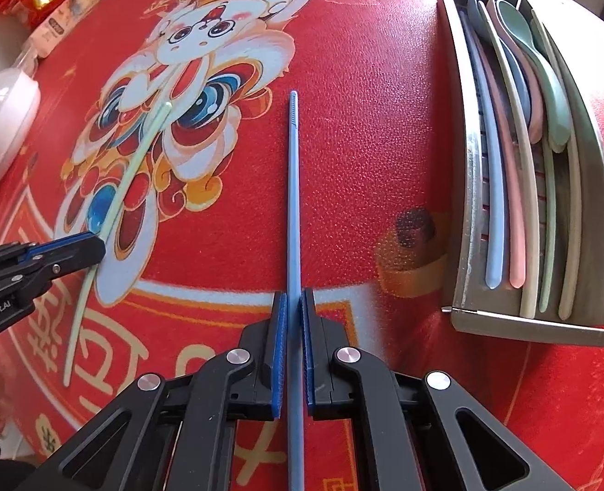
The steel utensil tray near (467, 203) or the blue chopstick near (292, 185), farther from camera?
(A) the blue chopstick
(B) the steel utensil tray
A
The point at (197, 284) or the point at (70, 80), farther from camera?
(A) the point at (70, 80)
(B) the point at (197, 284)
A
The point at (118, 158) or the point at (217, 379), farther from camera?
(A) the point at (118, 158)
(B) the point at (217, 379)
A
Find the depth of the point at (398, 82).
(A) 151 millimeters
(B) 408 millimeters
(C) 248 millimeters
A
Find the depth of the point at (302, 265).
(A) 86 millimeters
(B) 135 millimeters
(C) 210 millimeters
B
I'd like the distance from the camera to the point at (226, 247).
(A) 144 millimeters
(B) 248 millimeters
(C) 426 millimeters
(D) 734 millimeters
A
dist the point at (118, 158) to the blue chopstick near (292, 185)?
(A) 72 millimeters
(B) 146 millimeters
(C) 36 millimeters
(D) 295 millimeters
B
